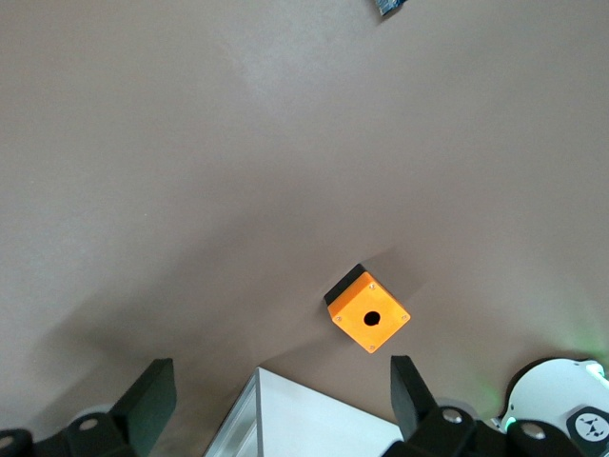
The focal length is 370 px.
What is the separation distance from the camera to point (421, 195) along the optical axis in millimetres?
491

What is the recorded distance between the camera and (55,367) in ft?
1.630

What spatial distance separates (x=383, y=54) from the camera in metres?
0.434

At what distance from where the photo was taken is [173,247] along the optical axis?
0.471 meters

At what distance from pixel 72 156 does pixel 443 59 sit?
45.5 cm

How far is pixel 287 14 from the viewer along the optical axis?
40.8 cm

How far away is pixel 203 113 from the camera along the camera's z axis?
42.9 centimetres

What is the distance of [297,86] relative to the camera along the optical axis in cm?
43.2

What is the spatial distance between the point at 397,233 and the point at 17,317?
509 millimetres

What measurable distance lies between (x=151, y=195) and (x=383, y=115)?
0.302 m

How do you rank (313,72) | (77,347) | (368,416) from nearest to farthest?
(313,72), (77,347), (368,416)

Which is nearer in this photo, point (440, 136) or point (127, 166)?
point (127, 166)

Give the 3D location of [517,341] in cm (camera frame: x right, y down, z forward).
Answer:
(33.7, 17.8, 58.5)

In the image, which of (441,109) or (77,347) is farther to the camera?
(77,347)

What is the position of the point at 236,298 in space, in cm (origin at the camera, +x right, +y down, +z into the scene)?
(-9.6, 9.3, 50.2)

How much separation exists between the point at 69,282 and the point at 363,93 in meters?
0.438

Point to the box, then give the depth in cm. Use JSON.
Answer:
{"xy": [368, 317], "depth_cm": 47.5}

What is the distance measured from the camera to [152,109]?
0.420 meters
